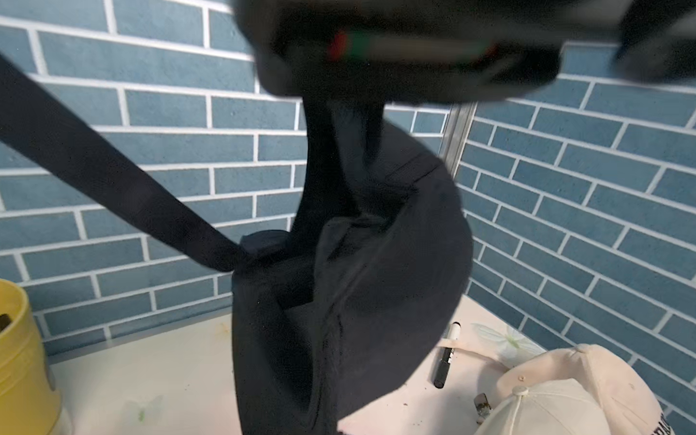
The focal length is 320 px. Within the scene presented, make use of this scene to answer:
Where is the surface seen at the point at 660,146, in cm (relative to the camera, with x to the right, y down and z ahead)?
(42.8, -8.7, 49.0)

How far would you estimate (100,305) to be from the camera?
398 mm

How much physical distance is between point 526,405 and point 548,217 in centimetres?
38.8

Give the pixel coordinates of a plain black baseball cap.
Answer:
[377, 272]

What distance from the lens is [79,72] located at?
0.33 meters

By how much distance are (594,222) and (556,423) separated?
0.38 meters

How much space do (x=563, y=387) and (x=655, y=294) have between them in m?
0.30

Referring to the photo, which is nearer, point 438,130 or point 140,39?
point 140,39

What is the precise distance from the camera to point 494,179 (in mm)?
671

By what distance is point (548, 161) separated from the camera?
0.60 meters

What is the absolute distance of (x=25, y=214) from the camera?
1.070ft

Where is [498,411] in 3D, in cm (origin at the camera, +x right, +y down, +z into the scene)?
(14.7, 17.9, 30.9)

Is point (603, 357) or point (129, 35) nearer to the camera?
point (129, 35)

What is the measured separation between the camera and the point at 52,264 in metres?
0.35

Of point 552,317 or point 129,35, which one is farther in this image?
point 552,317

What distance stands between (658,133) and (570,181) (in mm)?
113

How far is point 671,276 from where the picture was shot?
483 mm

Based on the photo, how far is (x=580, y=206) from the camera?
0.56 m
